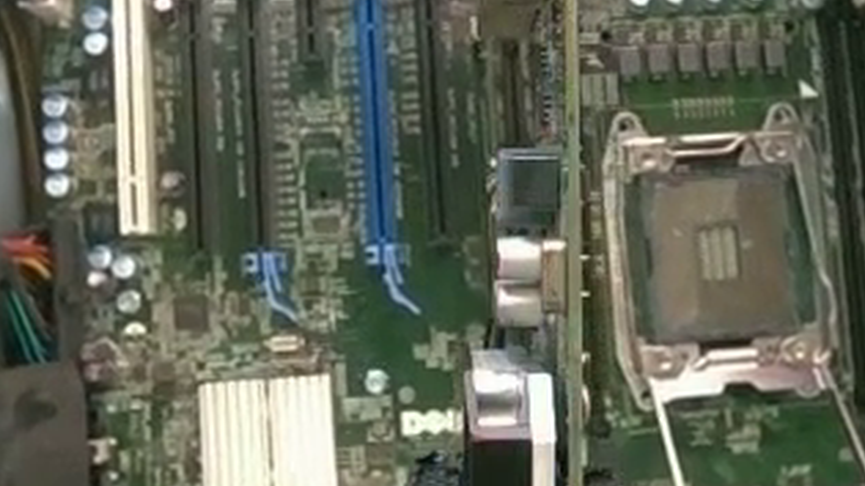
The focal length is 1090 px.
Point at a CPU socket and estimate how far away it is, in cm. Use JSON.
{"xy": [723, 289], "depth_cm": 37.5}
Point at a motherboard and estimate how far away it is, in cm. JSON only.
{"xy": [284, 124], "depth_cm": 37.7}
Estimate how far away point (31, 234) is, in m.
0.343
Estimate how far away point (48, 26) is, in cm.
37.7
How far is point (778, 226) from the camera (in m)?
0.378
